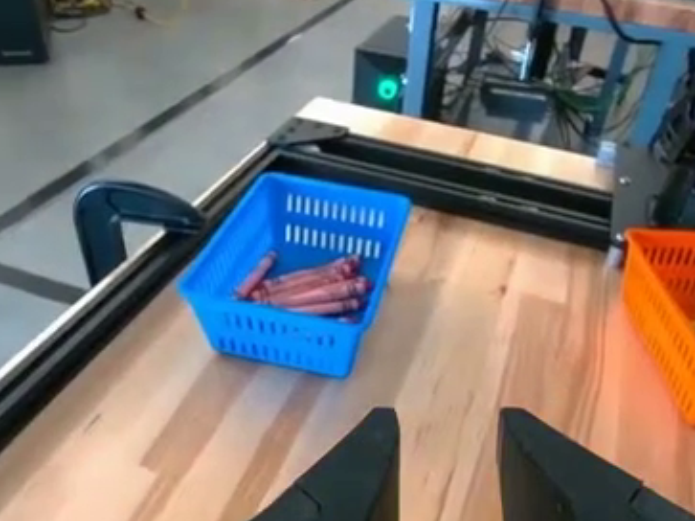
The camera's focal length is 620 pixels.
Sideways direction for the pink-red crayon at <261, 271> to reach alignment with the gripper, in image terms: right.
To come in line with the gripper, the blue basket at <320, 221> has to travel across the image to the right.
